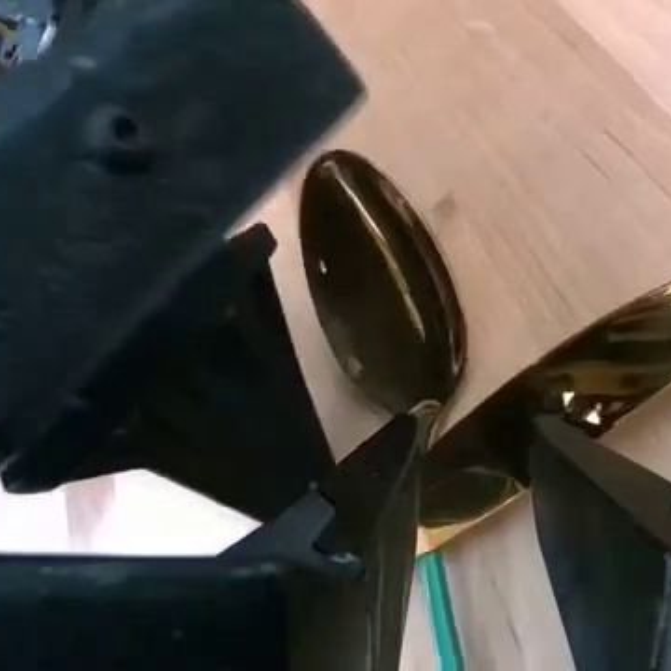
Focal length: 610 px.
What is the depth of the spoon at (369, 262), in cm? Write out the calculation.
Actual span ≈ 6.6 cm
Edge pixels: (326, 153), (435, 425)
Apparent span = √((435 - 326)² + (425 - 153)²) = 293 px
Distance from the camera = focal length × actual span / apparent span = 610 × 6.6 / 293 = 13.7 cm
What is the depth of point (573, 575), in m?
0.08
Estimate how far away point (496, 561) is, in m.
0.12
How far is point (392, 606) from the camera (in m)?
0.08
